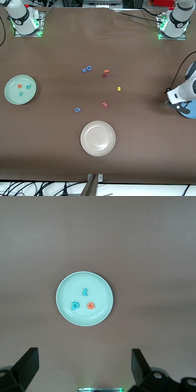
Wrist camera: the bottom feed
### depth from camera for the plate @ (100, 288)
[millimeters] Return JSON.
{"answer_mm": 555}

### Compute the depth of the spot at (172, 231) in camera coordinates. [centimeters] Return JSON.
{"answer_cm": 50.0}

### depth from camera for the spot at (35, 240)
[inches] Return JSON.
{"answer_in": 20.8}

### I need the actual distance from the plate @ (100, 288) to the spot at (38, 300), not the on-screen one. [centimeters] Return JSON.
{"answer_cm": 23.6}

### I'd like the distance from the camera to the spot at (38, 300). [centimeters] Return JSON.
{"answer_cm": 58.6}

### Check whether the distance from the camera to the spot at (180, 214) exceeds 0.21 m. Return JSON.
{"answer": true}

